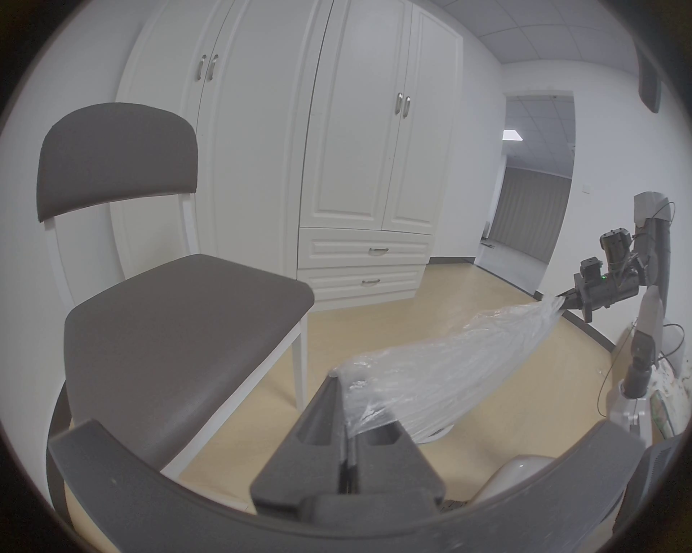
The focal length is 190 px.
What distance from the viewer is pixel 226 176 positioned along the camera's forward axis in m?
0.54

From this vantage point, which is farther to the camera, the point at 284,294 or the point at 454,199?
the point at 454,199

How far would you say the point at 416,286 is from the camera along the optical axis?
1.18 meters

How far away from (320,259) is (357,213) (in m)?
0.27

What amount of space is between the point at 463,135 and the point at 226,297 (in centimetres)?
224.5

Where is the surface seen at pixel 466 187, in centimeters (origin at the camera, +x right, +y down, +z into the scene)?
(129.8, -97.2, 166.7)

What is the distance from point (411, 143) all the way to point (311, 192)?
21.04 inches

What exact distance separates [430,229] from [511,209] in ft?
19.41

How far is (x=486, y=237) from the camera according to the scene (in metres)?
4.84

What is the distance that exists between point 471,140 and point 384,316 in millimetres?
1990

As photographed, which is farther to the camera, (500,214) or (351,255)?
(500,214)

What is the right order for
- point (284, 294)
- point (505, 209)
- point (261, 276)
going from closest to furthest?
point (284, 294), point (261, 276), point (505, 209)

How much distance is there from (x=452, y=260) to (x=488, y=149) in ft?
4.64

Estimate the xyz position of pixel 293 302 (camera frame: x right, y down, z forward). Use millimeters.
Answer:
(-82, 39, 284)

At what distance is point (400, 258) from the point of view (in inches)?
39.70

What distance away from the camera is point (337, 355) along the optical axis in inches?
28.80

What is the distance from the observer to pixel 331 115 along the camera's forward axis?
56.8 cm

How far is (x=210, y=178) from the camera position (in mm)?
518

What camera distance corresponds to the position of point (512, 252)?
13.667 ft

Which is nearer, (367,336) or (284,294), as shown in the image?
(284,294)

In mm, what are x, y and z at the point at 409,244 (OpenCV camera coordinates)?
(354, -183, 991)

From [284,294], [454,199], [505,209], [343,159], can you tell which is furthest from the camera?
[505,209]

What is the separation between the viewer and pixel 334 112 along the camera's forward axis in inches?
22.29
